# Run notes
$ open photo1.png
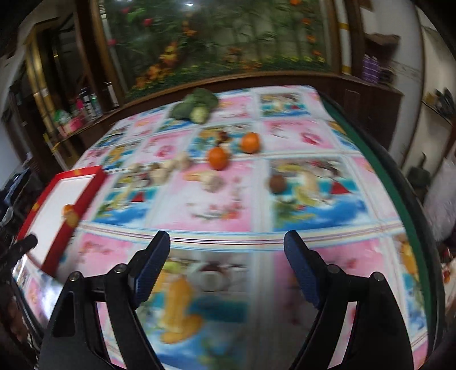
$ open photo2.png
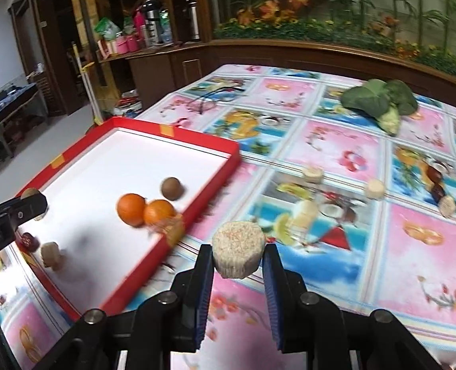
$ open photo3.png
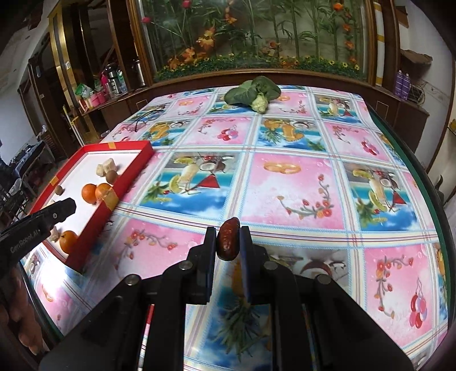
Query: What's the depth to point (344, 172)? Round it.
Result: 22 centimeters
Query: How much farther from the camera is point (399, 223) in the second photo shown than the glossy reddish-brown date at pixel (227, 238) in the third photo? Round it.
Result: 10 centimeters
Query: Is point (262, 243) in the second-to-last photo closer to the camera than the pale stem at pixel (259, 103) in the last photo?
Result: Yes
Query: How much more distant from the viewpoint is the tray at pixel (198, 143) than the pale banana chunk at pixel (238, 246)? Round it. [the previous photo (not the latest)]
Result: 22 centimeters
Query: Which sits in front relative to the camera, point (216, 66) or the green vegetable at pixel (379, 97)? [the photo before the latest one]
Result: The green vegetable at pixel (379, 97)
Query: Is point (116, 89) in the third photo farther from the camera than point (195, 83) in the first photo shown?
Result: Yes
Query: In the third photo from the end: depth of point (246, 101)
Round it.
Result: 44 centimeters
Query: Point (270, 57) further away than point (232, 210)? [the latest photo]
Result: Yes
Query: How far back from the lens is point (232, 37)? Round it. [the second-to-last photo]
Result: 125 centimeters
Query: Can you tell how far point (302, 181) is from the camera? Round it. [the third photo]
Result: 22 centimeters
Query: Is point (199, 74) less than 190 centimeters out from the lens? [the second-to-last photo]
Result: Yes
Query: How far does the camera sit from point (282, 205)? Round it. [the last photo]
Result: 19 centimeters
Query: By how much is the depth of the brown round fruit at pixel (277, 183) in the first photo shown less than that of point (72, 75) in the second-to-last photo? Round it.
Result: 270 centimeters
